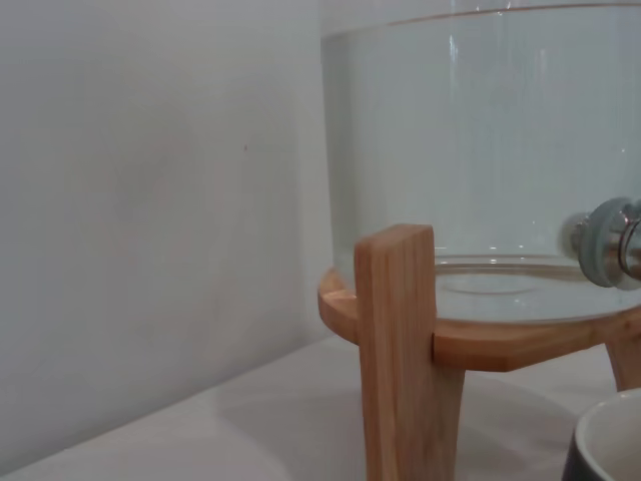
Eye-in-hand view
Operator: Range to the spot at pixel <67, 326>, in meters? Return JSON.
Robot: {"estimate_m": 0.368}
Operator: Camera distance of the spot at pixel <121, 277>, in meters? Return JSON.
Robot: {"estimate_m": 0.384}
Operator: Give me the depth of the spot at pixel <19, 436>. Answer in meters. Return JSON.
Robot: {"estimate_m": 0.361}
